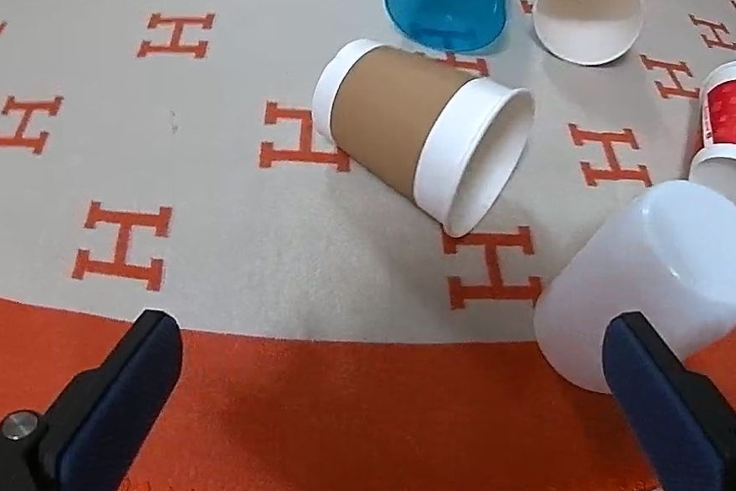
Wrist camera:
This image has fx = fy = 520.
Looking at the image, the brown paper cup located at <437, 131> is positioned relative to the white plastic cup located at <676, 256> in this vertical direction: up.
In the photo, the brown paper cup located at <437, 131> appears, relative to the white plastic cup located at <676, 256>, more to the left.
